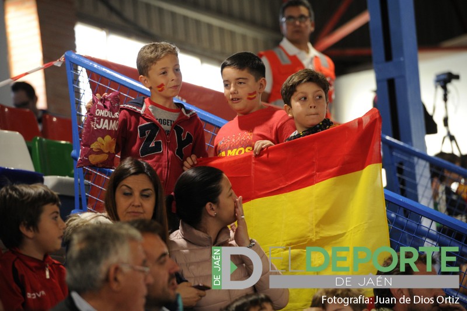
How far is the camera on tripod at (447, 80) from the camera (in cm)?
1524.0
